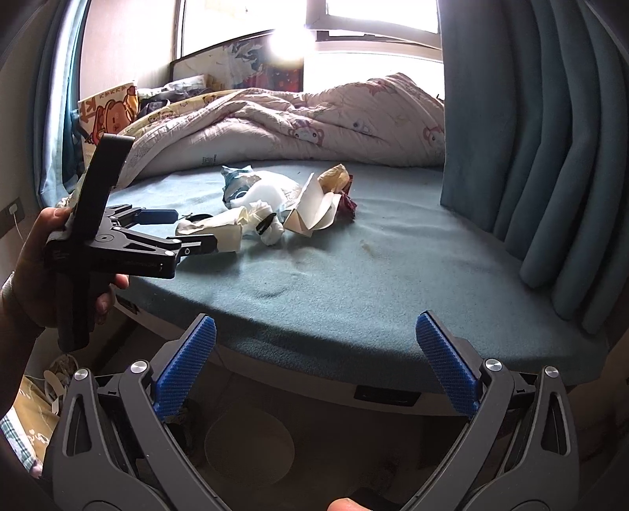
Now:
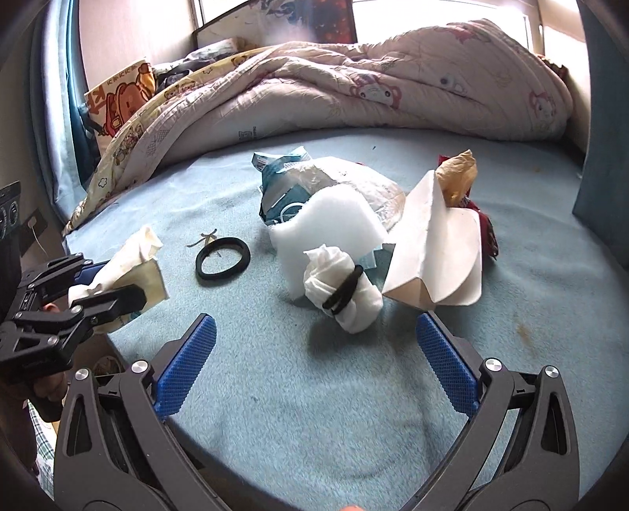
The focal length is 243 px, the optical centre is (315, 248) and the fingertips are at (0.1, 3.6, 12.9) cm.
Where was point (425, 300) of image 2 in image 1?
[303, 228]
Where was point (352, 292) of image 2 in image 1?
[270, 223]
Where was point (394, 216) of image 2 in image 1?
[295, 198]
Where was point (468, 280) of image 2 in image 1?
[325, 218]
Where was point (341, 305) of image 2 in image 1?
[264, 228]
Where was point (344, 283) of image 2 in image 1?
[266, 217]
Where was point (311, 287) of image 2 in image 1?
[252, 217]
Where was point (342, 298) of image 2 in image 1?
[265, 225]
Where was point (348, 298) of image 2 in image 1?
[268, 225]
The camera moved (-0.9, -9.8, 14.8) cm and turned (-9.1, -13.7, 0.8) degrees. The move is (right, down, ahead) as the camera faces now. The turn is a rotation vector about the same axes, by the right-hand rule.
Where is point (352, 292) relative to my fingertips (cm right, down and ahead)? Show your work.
In image 1: (270, 223)
Lens distortion: small
With the camera's turn undone = (270, 223) rotated by (9.1, 13.7, -0.8) degrees = (328, 184)
Shift in y = 184 − 292 = -108 px
Pixels from centre = 184 − 248 = -64 px
Depth = (focal length × move down − pixels from centre × move ahead) ÷ shift = (243 × (-9.8) − (-64) × 14.8) ÷ (-108) = (-2381.4 − (-947.2)) ÷ (-108) = -1434.2 ÷ (-108) = 13.3 cm
Right of the camera = (x − centre x) × depth ÷ focal length = (352 − 315) × 13.3 ÷ 243 = 2.0 cm
Down from the camera = (y − centre y) × depth ÷ focal length = (292 − 248) × 13.3 ÷ 243 = 2.4 cm
Offset = (right, down, depth) − fingertips = (2.0, 2.4, 13.3) − (0.1, 3.6, 12.9) = (1.9, -1.2, 0.4) cm
Would closing now pinch that exact spot? maybe
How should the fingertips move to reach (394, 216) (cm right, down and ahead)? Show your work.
In image 1: (295, 198)
Lens distortion: small
With the camera's turn undone = (295, 198) rotated by (9.1, 13.7, -0.8) degrees = (353, 155)
Shift in y = 155 − 216 = -61 px
Pixels from centre = 155 − 248 = -93 px
Depth = (focal length × move down − pixels from centre × move ahead) ÷ shift = (243 × (-9.8) − (-93) × 14.8) ÷ (-61) = (-2381.4 − (-1376.4)) ÷ (-61) = -1005 ÷ (-61) = 16.5 cm
Right of the camera ≈ 5.5 cm
Down from the camera ≈ -2.2 cm
Offset = (right, down, depth) − fingertips = (5.5, -2.2, 16.5) − (0.1, 3.6, 12.9) = (5.4, -5.8, 3.6) cm
Would closing now pinch that exact spot? no
